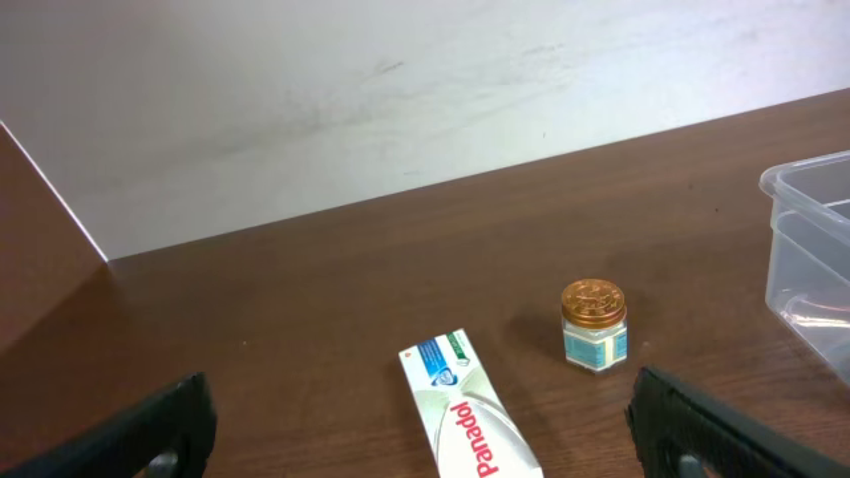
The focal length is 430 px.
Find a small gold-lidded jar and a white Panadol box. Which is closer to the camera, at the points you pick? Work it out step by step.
Small gold-lidded jar: at (591, 298), depth ≈ 27.7 cm
White Panadol box: at (480, 446), depth ≈ 23.4 cm
Compare the depths: 23.4 < 27.7
Answer: white Panadol box
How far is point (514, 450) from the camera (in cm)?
22.8
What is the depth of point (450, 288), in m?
0.411
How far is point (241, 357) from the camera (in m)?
0.399
